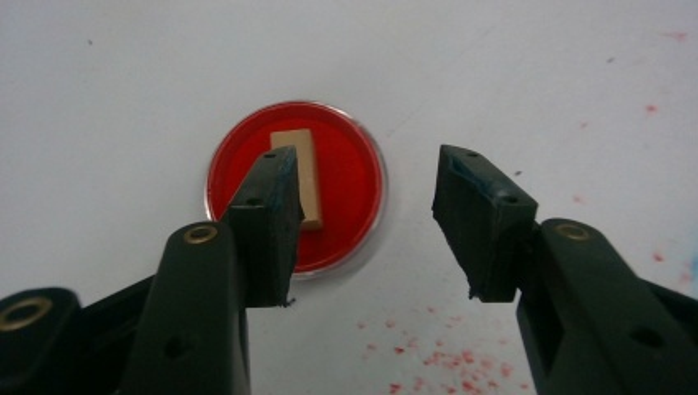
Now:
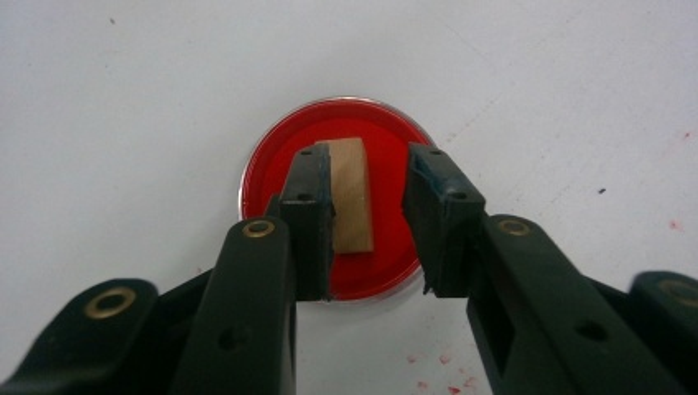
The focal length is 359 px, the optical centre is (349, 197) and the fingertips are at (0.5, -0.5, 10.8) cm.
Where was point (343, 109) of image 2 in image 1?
[295, 110]
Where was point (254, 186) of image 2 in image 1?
[218, 178]
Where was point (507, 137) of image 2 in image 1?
[438, 131]
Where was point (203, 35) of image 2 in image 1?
[173, 53]
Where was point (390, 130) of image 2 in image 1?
[336, 127]
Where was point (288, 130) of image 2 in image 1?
[248, 129]
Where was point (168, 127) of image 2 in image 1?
[141, 132]
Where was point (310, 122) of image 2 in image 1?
[267, 122]
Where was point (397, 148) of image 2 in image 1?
[341, 142]
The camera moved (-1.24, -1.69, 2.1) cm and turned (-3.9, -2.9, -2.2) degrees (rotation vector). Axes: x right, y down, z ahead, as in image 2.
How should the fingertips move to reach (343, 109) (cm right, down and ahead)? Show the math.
Match in image 1: (295, 110)
Lens distortion: small
Without the rotation = (295, 110) rotated by (3.9, 2.9, 2.2) degrees = (316, 83)
Parallax in x = 316 - 343 = -27 px
Pixels from centre = 316 - 349 = -33 px
Depth = (focal length * move right - pixels from centre * move ahead) / parallax = (359 * (-1.24) - (-33) * 2.1) / (-27) = (-445.16 - (-69.3)) / (-27) = -375.86 / (-27) = 13.9 cm
Right of the camera = (x - centre x) * depth / focal length = (343 - 349) * 13.9 / 359 = -0.2 cm
Down from the camera = (y - centre y) * depth / focal length = (109 - 197) * 13.9 / 359 = -3.4 cm
From the fingertips = (right, down, depth) - fingertips = (-0.2, -3.4, 13.9) - (0.5, -0.5, 10.8) = (-0.7, -2.9, 3.1) cm
Between the fingers? no
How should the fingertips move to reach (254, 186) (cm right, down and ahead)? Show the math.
Match in image 1: (218, 178)
Lens distortion: small
Without the rotation = (218, 178) rotated by (3.9, 2.9, 2.2) degrees = (239, 149)
Parallax in y = 149 - 186 = -37 px
Pixels from centre = 149 - 197 = -48 px
Depth = (focal length * move down - pixels from centre * move ahead) / parallax = (359 * (-1.69) - (-48) * 2.1) / (-37) = (-606.71 - (-100.8)) / (-37) = -505.91 / (-37) = 13.7 cm
Right of the camera = (x - centre x) * depth / focal length = (254 - 349) * 13.7 / 359 = -3.6 cm
Down from the camera = (y - centre y) * depth / focal length = (186 - 197) * 13.7 / 359 = -0.4 cm
From the fingertips = (right, down, depth) - fingertips = (-3.6, -0.4, 13.7) - (0.5, -0.5, 10.8) = (-4.1, 0.1, 2.9) cm
Between the fingers? no
